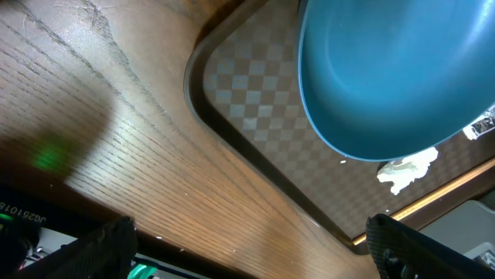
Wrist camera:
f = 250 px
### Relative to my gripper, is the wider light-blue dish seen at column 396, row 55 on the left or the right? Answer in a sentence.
From the hand's current position, the wider light-blue dish seen at column 396, row 55 is to the right.

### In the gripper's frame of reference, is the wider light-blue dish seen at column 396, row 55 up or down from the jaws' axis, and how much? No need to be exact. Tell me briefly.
The gripper should go 4 cm up.

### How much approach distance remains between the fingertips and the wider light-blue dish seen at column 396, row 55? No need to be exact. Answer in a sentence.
Only counting the approach direction, the wider light-blue dish seen at column 396, row 55 is forward of the fingertip plane by 16 cm.

